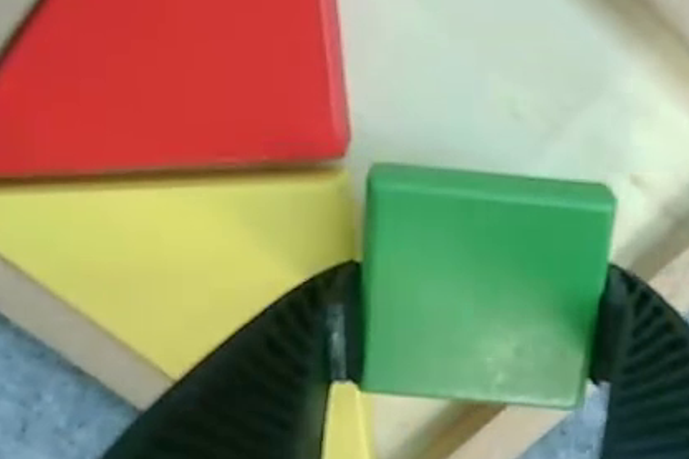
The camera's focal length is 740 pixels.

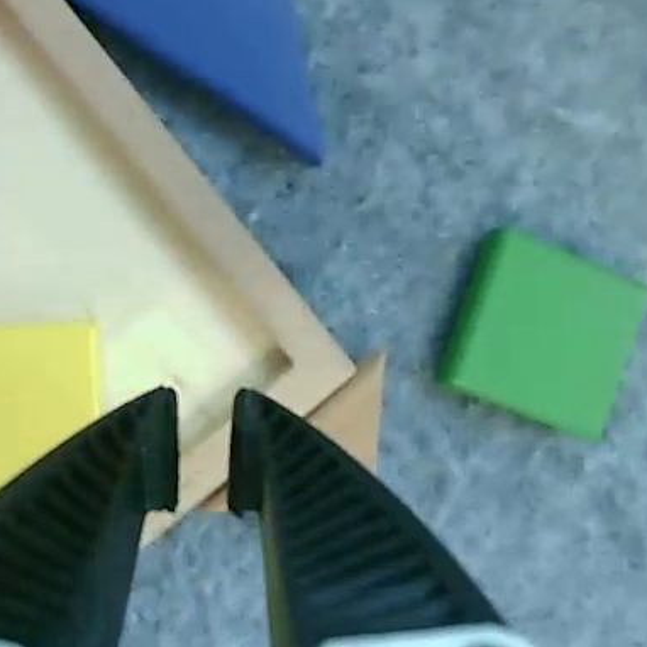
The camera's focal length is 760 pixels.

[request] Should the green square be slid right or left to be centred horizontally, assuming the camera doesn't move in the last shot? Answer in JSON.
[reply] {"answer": "left"}
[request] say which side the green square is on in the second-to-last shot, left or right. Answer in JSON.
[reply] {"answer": "right"}
